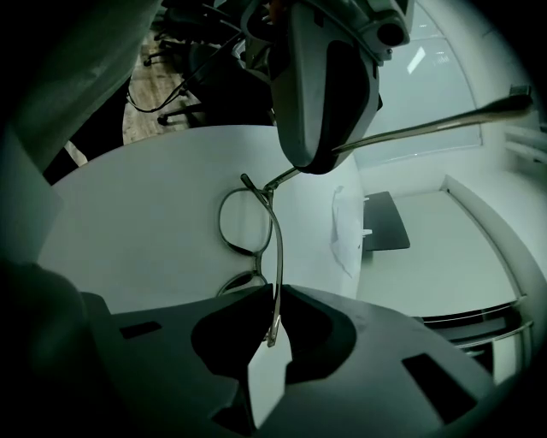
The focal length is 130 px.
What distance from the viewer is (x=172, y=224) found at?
0.07m

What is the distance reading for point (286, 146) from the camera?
0.233ft

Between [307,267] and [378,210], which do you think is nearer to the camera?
[307,267]

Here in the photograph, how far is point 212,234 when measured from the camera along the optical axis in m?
0.09

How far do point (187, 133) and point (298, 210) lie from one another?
0.15 m

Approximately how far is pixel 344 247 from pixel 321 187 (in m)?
0.19

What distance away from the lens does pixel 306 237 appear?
0.604 ft

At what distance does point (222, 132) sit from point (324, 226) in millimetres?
219

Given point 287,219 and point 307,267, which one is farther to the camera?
point 307,267

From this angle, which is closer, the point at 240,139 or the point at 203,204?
the point at 203,204

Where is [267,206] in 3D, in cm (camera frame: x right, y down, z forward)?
(-0.8, -1.3, 12.8)

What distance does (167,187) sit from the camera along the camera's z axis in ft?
0.22

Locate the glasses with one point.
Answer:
(243, 226)

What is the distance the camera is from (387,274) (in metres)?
0.59

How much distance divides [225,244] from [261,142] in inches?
4.76

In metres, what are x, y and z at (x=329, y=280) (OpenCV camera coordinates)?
(0.109, 0.121, 0.236)

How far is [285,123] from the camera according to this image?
6.2 centimetres

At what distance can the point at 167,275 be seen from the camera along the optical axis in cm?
6.2
